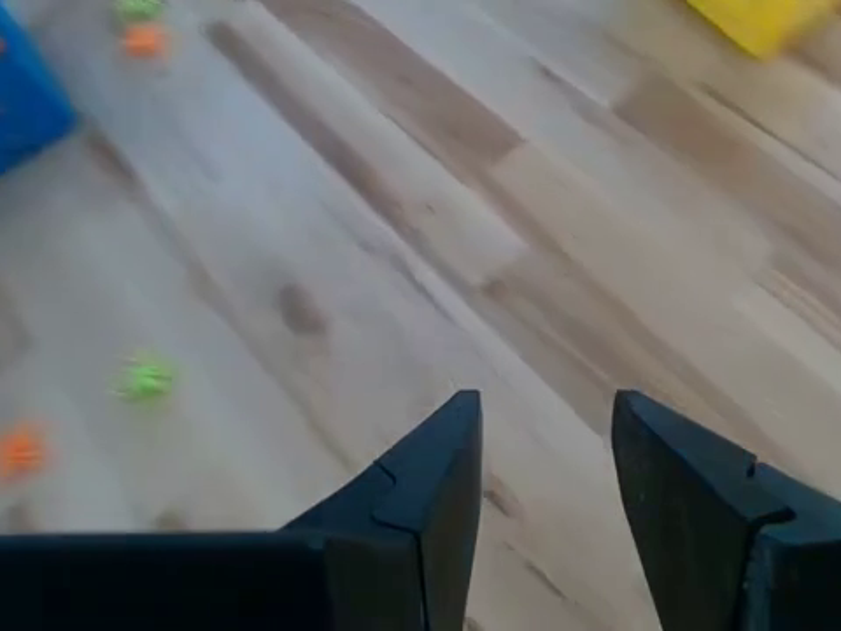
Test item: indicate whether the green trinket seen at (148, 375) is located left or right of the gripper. For the green trinket seen at (148, 375), it's left.
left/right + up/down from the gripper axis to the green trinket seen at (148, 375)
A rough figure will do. The gripper should go 8 inches left and 3 inches down.
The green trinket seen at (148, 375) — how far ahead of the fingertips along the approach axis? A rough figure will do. 6 inches forward.
